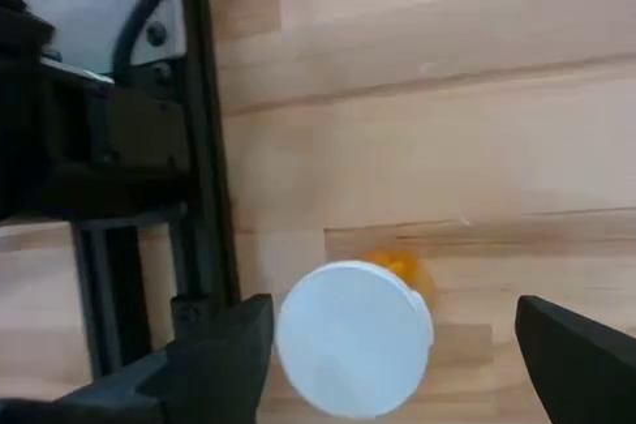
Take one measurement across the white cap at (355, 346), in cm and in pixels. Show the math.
Physical size ~ 4.6 cm
Edge pixels: (355, 260), (355, 418)
Apparent size = 418 - 260 = 158 px
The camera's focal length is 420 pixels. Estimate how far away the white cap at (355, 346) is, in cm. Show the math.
Distance = focal length * physical size / apparent size = 420 * 4.6 / 158 = 12.2 cm
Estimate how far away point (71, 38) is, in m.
0.183
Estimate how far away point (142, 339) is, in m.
0.207
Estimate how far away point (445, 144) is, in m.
0.175
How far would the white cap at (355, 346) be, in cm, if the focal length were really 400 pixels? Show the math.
Distance = focal length * physical size / apparent size = 400 * 4.6 / 158 = 11.6 cm
